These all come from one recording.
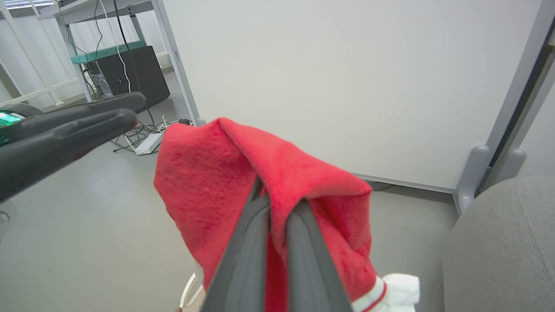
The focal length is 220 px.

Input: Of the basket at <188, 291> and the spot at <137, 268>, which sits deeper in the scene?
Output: spot at <137, 268>
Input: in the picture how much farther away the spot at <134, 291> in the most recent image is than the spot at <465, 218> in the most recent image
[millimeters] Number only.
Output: 190
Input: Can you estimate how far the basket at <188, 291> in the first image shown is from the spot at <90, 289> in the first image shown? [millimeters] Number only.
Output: 434
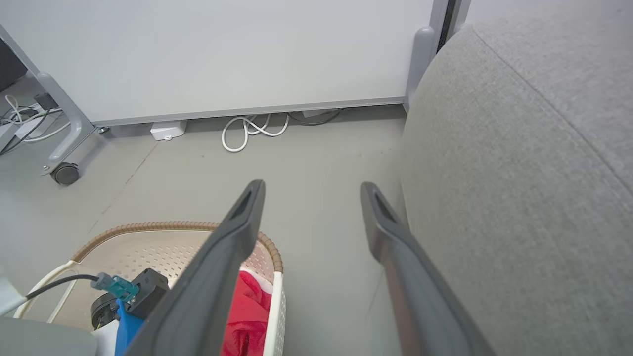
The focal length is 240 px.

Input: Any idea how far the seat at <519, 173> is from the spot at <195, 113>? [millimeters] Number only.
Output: 730
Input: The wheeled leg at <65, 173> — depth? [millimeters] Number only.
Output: 629
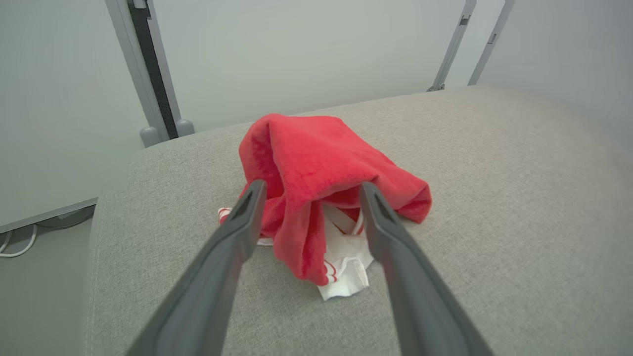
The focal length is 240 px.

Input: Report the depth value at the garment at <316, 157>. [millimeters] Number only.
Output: 124
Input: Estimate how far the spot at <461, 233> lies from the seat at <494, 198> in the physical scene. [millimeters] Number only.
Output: 89
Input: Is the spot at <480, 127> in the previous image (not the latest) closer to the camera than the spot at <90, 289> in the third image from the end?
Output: Yes
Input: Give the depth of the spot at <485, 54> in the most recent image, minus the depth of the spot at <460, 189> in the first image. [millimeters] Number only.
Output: 270
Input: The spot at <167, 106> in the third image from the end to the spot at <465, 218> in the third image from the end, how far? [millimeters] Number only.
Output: 2083
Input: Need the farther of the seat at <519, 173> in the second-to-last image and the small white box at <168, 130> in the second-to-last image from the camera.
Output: small white box
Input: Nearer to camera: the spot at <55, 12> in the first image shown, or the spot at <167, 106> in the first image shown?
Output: spot at <55, 12> in the first image shown
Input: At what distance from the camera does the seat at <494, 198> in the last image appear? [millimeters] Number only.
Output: 290
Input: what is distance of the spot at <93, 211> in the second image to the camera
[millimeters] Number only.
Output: 571
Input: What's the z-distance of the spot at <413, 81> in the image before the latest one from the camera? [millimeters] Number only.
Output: 584
